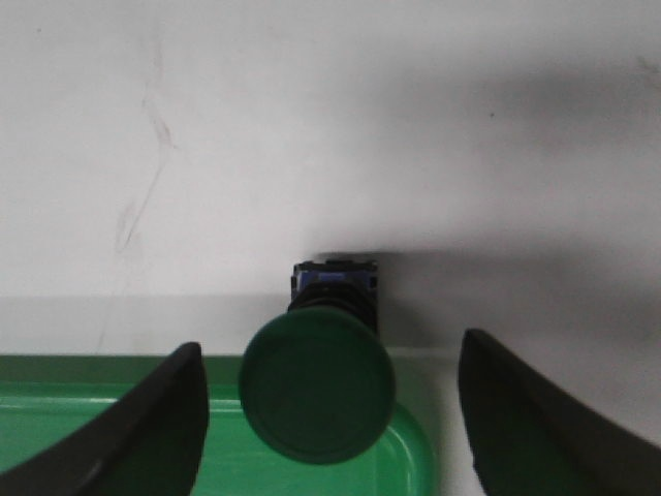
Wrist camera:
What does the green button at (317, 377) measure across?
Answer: roughly 37 millimeters
